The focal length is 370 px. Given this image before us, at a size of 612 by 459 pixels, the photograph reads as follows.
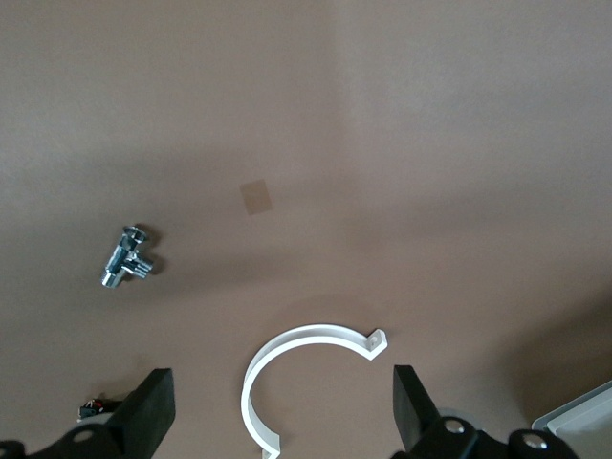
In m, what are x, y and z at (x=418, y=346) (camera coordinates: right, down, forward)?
(0.120, 0.124, 0.407)

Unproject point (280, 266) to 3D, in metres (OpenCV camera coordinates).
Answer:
(-0.028, 0.032, 0.366)

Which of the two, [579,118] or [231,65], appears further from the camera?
[579,118]

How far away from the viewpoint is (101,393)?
1.271 ft

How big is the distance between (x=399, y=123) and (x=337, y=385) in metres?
0.28

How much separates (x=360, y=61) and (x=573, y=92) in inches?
8.06

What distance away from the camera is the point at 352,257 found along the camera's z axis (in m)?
0.37

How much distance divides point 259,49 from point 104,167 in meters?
0.17

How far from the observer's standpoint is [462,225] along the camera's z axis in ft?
1.22

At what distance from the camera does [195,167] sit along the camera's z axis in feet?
1.09

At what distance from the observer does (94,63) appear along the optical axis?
0.30m

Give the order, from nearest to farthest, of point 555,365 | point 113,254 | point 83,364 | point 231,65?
point 231,65 < point 113,254 < point 83,364 < point 555,365

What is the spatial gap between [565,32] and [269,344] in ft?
1.33

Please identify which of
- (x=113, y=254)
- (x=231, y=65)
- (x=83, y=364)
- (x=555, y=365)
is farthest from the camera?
(x=555, y=365)

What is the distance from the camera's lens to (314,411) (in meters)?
0.42

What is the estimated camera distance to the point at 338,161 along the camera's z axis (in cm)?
34.2

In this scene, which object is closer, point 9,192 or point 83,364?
point 9,192

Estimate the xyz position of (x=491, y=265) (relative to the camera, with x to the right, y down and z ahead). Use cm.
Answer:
(19.1, 3.3, 38.7)

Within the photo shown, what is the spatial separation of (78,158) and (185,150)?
0.304ft

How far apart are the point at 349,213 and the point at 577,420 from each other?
374 millimetres

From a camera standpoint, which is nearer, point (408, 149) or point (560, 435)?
point (408, 149)

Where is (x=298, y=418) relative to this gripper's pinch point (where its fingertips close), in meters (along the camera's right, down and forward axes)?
(-0.001, 0.148, 0.255)

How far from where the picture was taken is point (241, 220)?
1.148 ft

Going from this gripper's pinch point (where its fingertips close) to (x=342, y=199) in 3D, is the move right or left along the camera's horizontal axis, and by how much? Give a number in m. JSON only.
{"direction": "right", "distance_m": 0.042}

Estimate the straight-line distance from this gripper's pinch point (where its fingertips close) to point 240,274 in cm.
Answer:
21.0

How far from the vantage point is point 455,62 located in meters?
0.33

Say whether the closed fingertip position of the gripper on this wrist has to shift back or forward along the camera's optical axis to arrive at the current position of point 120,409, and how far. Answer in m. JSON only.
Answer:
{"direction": "back", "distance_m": 0.046}
